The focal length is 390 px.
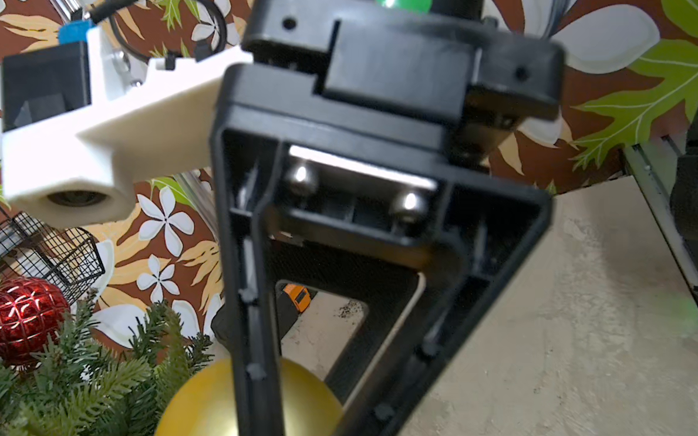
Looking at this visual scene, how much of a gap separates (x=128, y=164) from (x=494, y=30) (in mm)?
100

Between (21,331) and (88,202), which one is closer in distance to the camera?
(88,202)

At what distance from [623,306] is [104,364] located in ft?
1.60

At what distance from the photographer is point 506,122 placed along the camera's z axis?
92 mm

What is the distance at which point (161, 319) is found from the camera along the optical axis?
10.09 inches

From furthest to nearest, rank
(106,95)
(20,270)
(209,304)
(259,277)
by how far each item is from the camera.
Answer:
(209,304)
(20,270)
(106,95)
(259,277)

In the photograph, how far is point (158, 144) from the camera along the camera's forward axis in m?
0.11

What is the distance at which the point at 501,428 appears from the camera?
0.40 metres

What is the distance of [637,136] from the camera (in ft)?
2.14

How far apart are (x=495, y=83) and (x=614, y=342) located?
16.89 inches

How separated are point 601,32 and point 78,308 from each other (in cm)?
65.9

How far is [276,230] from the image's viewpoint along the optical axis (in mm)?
81

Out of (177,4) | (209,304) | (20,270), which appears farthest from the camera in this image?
(209,304)

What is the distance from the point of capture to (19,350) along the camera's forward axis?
202 millimetres

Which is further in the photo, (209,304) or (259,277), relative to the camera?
(209,304)

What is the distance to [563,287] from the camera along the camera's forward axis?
1.661ft

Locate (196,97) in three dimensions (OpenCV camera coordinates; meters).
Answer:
(-0.041, -0.030, 0.104)

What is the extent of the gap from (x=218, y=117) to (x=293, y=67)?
19mm

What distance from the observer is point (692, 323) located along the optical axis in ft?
1.36

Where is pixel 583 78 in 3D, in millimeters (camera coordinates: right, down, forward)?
(302, -169, 624)

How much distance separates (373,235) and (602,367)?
0.42 m

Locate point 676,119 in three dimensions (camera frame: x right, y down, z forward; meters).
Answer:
(0.415, -0.114, 0.630)

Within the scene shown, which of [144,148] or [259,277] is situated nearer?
[259,277]
